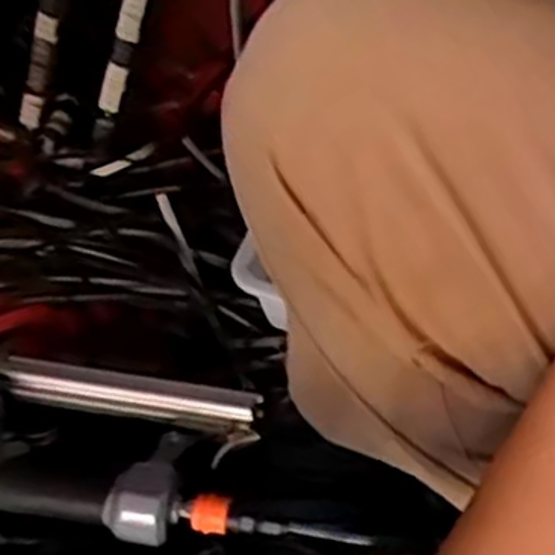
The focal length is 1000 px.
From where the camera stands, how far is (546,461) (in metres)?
0.33

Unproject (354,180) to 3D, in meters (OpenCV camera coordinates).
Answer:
(0.028, -0.035, 0.364)

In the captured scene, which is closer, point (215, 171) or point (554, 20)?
point (554, 20)

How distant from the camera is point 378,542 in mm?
689

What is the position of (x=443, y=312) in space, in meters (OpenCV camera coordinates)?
(0.063, 0.013, 0.376)

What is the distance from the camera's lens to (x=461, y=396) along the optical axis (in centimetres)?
41.1

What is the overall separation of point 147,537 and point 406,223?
41.5 cm

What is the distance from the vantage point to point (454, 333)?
38.0cm

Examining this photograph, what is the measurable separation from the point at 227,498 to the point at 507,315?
38.5cm

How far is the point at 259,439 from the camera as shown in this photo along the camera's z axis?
0.76 metres

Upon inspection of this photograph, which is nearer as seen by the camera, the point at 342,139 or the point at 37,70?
the point at 342,139

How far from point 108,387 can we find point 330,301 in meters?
0.41

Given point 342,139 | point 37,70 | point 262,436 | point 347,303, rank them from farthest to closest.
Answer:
1. point 37,70
2. point 262,436
3. point 347,303
4. point 342,139

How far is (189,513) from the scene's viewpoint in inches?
27.74

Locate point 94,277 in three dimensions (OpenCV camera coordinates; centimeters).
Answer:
(-16.0, 0.0, 90.5)

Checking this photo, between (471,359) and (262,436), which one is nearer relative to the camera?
(471,359)

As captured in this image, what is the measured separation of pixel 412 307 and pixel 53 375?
1.553 ft

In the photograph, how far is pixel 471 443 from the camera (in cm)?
44.0

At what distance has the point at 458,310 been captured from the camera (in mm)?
374

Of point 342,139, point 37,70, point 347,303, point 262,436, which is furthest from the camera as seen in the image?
point 37,70

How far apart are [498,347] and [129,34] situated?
22.99 inches

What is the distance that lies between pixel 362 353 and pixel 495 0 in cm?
15.3

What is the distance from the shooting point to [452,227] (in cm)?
36.5
